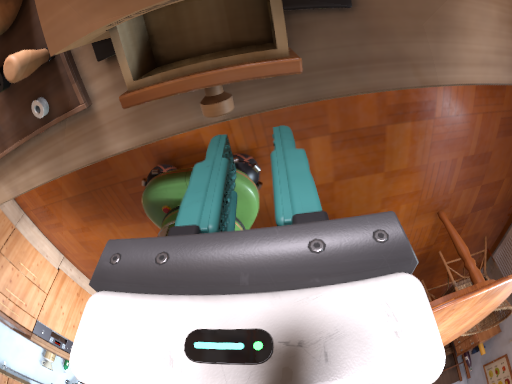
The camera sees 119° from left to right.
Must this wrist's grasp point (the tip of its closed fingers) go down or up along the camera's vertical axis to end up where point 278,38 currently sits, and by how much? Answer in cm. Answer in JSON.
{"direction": "up", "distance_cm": 5.6}

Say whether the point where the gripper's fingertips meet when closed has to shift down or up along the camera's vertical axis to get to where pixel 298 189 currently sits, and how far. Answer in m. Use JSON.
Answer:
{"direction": "down", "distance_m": 0.025}

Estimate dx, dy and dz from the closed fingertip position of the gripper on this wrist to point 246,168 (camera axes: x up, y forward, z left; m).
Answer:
(0.073, 0.891, 0.039)

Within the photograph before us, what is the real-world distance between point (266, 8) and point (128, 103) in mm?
110

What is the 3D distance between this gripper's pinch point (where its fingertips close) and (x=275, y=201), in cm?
6.5

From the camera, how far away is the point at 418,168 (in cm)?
118.9

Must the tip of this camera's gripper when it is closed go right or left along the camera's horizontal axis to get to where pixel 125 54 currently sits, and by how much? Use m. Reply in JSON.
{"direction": "left", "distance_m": 0.077}

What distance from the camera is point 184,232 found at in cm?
8.4

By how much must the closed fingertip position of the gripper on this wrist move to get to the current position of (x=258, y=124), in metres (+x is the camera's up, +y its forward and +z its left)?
(0.273, 0.917, -0.013)

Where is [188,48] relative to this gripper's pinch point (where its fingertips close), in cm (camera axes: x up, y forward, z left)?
(7.7, 0.1, 4.7)

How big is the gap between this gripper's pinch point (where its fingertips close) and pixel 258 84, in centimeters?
8.2

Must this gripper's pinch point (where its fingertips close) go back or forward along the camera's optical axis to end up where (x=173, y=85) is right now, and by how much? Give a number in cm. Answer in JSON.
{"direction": "back", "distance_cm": 2.5}

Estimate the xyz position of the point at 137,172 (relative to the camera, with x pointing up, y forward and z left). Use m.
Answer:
(0.106, 1.242, 0.646)

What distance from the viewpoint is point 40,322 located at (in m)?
1.331

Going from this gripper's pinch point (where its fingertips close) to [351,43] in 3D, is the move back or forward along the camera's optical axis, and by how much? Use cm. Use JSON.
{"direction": "forward", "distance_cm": 2.0}

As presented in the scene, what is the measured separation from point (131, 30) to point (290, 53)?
0.103 metres

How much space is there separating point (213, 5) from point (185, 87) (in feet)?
0.224

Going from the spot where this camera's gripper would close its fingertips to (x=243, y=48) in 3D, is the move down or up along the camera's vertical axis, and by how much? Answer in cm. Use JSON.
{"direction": "up", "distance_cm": 6.8}

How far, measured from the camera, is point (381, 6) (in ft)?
0.479

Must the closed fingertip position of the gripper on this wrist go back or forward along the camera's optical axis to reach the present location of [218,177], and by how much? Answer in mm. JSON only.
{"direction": "back", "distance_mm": 41}
